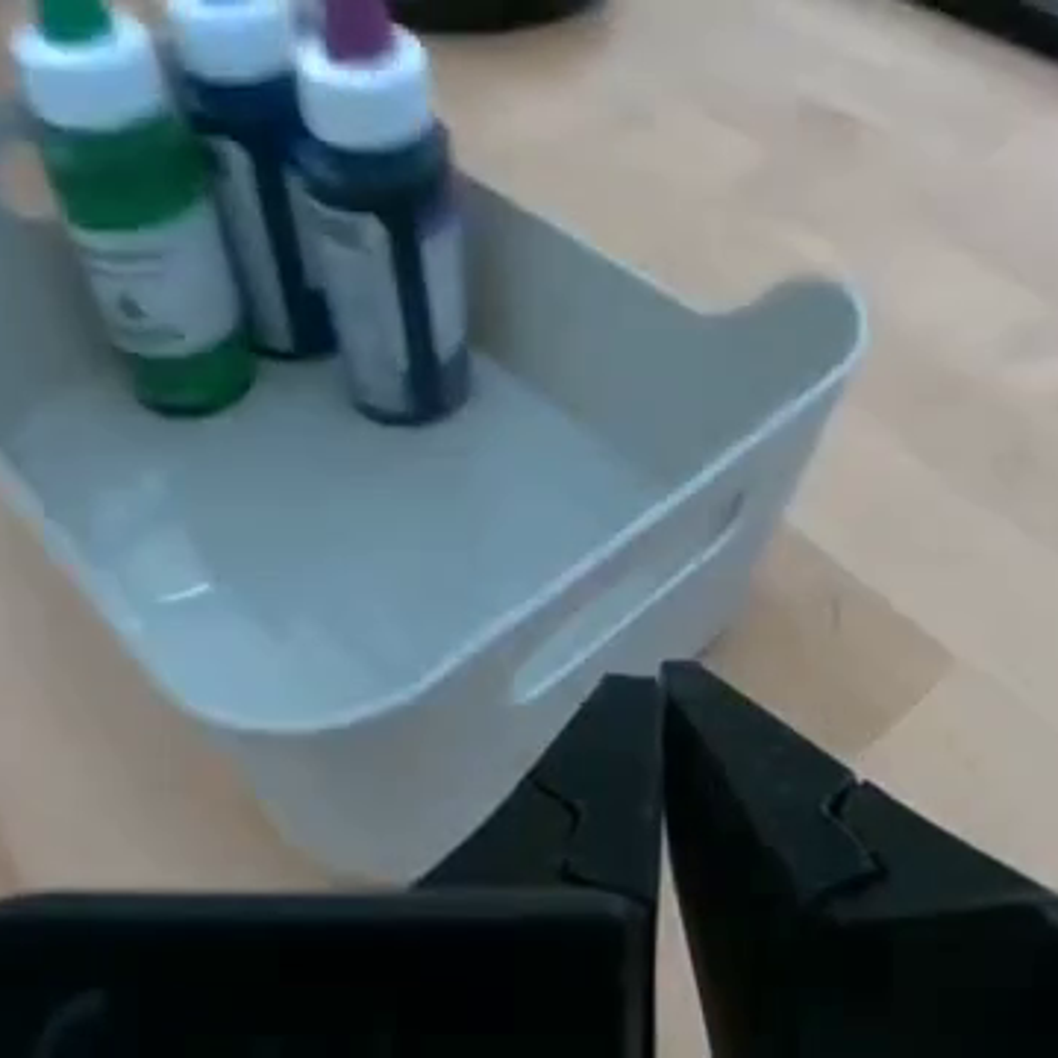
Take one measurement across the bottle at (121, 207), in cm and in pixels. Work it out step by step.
Physical size ~ 3.3 cm
Opposite edges: (66, 227), (207, 177)
Apparent size = sqrt((207 - 66)**2 + (227 - 177)**2) = 150 px
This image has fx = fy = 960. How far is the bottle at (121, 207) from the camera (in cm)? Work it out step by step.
Distance from the camera = focal length * physical size / apparent size = 960 * 3.3 / 150 = 21.1 cm
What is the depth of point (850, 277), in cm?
32.3
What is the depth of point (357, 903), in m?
0.04
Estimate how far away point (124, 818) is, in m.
0.19
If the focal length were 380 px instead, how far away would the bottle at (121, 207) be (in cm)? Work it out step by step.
Distance from the camera = focal length * physical size / apparent size = 380 * 3.3 / 150 = 8.4 cm
